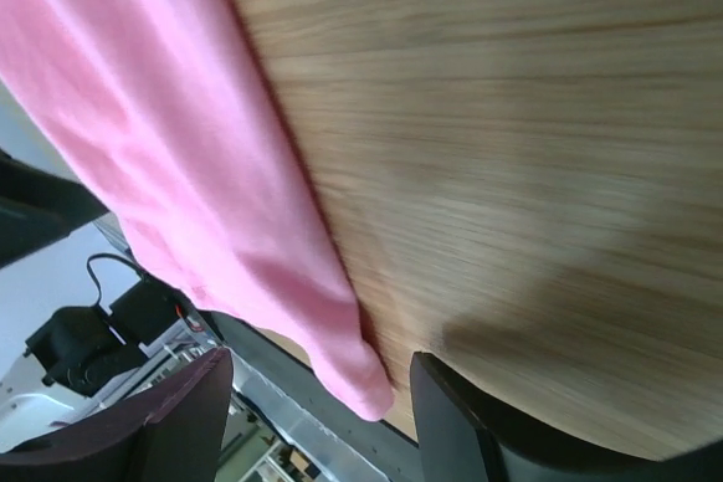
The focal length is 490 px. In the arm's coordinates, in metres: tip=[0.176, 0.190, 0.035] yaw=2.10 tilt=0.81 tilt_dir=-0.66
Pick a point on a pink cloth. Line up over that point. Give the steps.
Pink cloth: at (144, 90)
Where the gripper would land: (377, 299)
Error right in the picture ≈ -0.066 m
Error up in the picture ≈ 0.055 m
Picture right, in the arm's axes = (cos(yaw), sin(yaw)) = (cos(2.10), sin(2.10)) = (-0.505, 0.863)
Picture up, in the arm's axes = (-sin(yaw), cos(yaw)) = (-0.863, -0.505)
Move = error right * picture right + error up * picture up = -0.066 * (-0.505, 0.863) + 0.055 * (-0.863, -0.505) = (-0.014, -0.085) m
Goal = tip + move = (0.176, 0.190) + (-0.014, -0.085) = (0.162, 0.105) m
Length of the move = sqrt((-0.014)^2 + (-0.085)^2) = 0.086 m
Lined up to begin with (within 0.02 m)? 0.086 >= 0.02, so no
